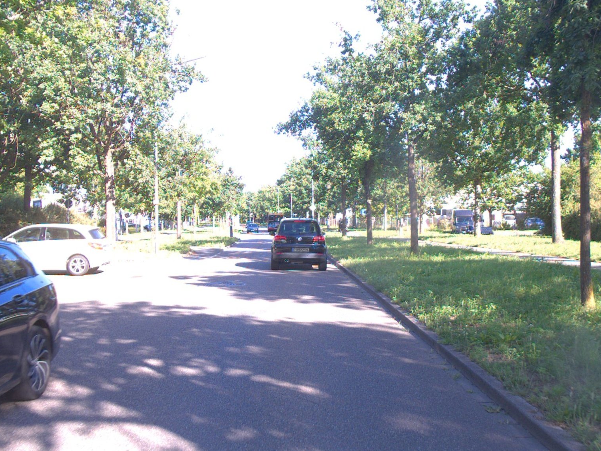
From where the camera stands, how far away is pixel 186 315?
426 inches

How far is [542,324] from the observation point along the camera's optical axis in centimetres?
818

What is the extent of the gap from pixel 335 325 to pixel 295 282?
6784 millimetres

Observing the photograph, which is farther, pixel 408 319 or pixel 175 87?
pixel 175 87

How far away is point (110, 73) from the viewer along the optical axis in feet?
82.0

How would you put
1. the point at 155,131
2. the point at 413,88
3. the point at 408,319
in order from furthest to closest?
1. the point at 155,131
2. the point at 413,88
3. the point at 408,319

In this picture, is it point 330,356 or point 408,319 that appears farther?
point 408,319

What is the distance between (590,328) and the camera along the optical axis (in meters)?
7.54

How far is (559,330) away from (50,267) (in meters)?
5.82

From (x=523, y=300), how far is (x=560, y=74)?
339 centimetres

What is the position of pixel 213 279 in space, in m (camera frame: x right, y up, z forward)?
(-2.41, -1.43, 17.72)

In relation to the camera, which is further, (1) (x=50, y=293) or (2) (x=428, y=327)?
(2) (x=428, y=327)

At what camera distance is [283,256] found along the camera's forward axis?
19832mm

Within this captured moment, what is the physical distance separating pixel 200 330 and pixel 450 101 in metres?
13.9

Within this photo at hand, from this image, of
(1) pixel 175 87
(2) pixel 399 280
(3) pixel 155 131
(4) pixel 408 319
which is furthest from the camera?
(1) pixel 175 87

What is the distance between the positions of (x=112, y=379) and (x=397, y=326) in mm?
4625

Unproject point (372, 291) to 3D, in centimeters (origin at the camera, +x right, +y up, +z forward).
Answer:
(163, -144, 1447)

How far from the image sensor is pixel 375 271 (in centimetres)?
1701

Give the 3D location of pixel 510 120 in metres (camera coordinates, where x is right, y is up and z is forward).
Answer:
(8.30, 3.94, 24.95)

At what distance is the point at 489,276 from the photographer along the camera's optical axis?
44.8 feet

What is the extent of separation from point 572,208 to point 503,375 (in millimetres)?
40492

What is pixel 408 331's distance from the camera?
9274 millimetres

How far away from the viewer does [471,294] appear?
11.4 m
